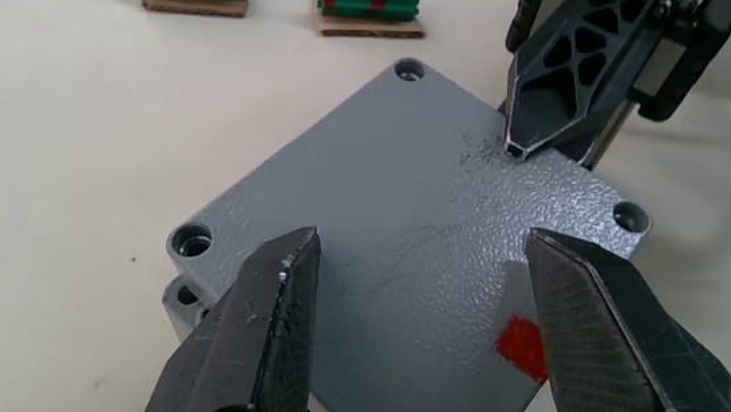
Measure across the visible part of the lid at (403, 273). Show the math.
Real size ≈ 6.9 cm
Edge pixels: (256, 168), (544, 374)
Apparent size = sqrt((544 - 256)^2 + (374 - 168)^2) = 354 px
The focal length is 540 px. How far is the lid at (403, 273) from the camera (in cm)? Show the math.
Depth = focal length * real size / apparent size = 540 * 6.9 / 354 = 10.5 cm
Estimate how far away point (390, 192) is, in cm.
11.2
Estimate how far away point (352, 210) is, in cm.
10.8
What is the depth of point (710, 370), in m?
0.06
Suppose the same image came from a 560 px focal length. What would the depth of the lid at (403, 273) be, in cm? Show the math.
Depth = focal length * real size / apparent size = 560 * 6.9 / 354 = 10.9 cm
